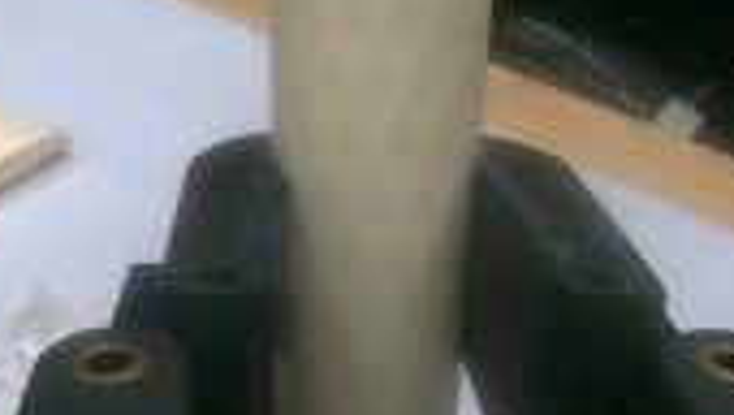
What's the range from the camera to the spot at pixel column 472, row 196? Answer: Estimated at 9.6 centimeters.
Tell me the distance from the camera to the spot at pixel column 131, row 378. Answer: 7.0 centimeters from the camera.
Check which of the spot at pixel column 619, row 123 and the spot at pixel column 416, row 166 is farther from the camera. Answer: It's the spot at pixel column 619, row 123.
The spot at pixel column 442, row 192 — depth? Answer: Around 9.3 centimeters.
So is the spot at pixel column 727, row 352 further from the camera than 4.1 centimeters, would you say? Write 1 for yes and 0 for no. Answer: 1
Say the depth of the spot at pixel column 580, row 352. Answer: It's roughly 7.6 centimeters from the lens.
